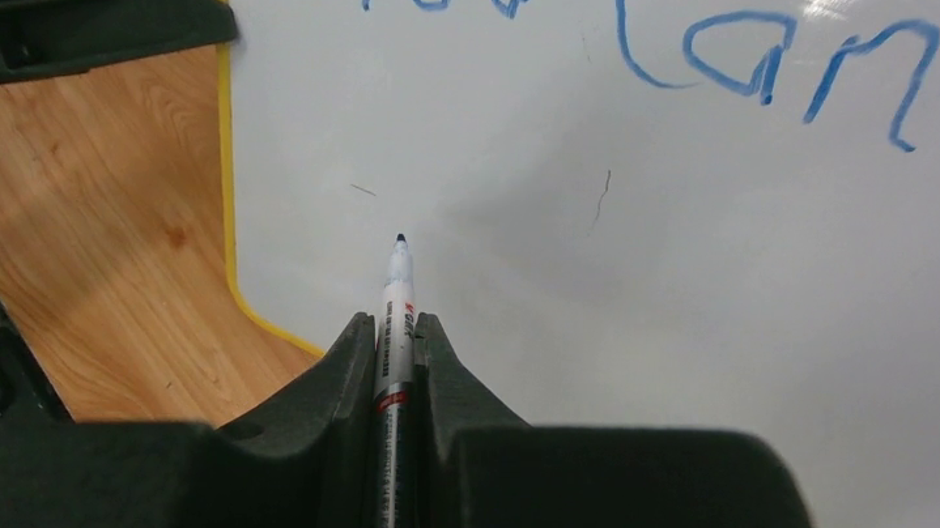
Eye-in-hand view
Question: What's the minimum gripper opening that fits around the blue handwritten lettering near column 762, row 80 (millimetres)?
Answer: 25

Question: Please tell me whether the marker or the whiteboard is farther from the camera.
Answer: whiteboard

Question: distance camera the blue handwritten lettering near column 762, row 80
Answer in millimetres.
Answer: 149

